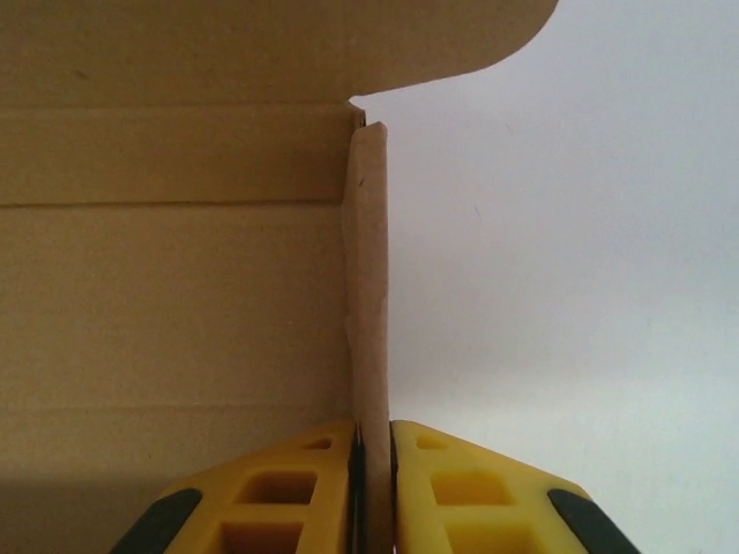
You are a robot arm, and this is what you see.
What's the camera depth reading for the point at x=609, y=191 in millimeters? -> About 142 millimeters.
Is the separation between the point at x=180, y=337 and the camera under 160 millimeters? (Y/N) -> Y.
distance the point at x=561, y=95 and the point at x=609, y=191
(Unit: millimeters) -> About 34 millimeters.
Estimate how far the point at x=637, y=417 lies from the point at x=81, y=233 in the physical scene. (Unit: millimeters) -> About 173 millimeters.
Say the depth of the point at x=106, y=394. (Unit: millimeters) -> About 119 millimeters.
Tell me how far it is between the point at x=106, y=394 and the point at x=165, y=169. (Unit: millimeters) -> About 62 millimeters.
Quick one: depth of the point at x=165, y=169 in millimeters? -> About 117 millimeters.
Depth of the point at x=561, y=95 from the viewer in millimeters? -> About 142 millimeters.
